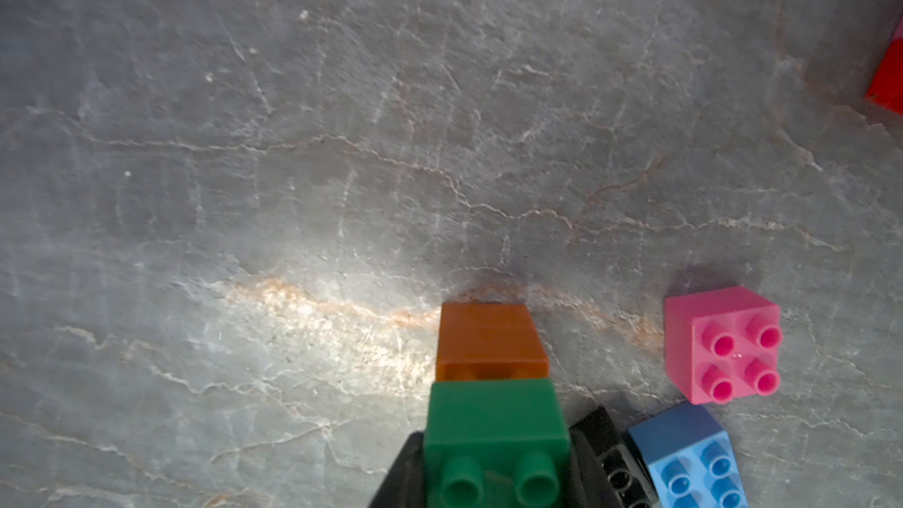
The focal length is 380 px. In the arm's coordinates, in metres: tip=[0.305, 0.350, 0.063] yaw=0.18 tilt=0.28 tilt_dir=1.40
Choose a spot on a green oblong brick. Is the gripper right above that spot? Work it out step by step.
Green oblong brick: at (496, 416)
Where the gripper would land: (492, 458)
Gap right in the image ≈ 0.000 m
Gap up in the image ≈ 0.015 m
Image right, in the arm's axes = (cos(yaw), sin(yaw)) = (cos(0.18), sin(0.18)) = (0.984, 0.179)
Image up, in the arm's axes = (-sin(yaw), cos(yaw)) = (-0.179, 0.984)
Move = gap right × image right + gap up × image up = 0.000 × (0.984, 0.179) + 0.015 × (-0.179, 0.984) = (-0.003, 0.015) m
Target = tip + move = (0.305, 0.350) + (-0.003, 0.015) = (0.302, 0.365) m
Length of the move = √((-0.003)² + 0.015²) = 0.015 m
Lined up (within 0.02 m)? 0.015 < 0.02, so yes
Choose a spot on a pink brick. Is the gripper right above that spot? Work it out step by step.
Pink brick: at (721, 344)
Where the gripper would land: (492, 458)
Gap right in the image ≈ 0.081 m
Gap up in the image ≈ 0.011 m
Image right, in the arm's axes = (cos(yaw), sin(yaw)) = (cos(0.18), sin(0.18)) = (0.984, 0.179)
Image up, in the arm's axes = (-sin(yaw), cos(yaw)) = (-0.179, 0.984)
Move = gap right × image right + gap up × image up = 0.081 × (0.984, 0.179) + 0.011 × (-0.179, 0.984) = (0.078, 0.025) m
Target = tip + move = (0.305, 0.350) + (0.078, 0.025) = (0.383, 0.375) m
Length of the move = √(0.078² + 0.025²) = 0.082 m
Lined up (within 0.02 m)? 0.082 ≥ 0.02, so no
